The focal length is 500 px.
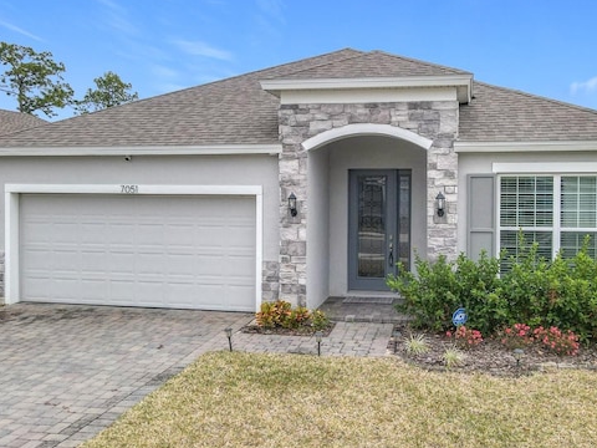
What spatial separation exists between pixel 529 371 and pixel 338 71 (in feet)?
17.5

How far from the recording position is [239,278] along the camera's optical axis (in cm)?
941

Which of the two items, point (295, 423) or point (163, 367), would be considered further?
point (163, 367)

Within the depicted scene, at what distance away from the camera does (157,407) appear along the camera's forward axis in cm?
524

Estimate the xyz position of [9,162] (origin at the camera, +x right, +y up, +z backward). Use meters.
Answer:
(-5.62, 1.21, -10.14)

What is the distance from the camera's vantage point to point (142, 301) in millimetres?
9883

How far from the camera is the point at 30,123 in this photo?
19.7 meters

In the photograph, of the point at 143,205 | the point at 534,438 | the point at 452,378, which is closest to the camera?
the point at 534,438

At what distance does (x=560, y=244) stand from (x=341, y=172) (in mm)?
4215

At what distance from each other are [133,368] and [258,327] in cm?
215

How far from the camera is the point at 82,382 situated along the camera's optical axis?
20.1ft

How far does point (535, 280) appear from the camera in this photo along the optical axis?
22.4 ft

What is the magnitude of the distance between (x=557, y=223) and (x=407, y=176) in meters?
2.92

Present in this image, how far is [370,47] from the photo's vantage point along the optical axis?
13.2 meters

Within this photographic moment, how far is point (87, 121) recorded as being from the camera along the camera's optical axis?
1077cm

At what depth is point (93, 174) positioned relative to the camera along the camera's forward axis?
9.86 metres

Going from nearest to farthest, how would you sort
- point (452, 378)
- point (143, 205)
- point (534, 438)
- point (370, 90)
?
point (534, 438) → point (452, 378) → point (370, 90) → point (143, 205)

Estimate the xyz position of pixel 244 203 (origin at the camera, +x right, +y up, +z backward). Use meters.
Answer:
(-0.99, 0.38, -9.33)

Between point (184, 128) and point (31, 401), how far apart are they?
567cm

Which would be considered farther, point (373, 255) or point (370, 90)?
point (373, 255)

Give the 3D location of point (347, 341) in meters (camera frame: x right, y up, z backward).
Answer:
(0.72, -1.71, -7.35)

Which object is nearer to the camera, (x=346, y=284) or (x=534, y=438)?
(x=534, y=438)

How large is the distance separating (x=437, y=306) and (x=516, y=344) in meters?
1.18
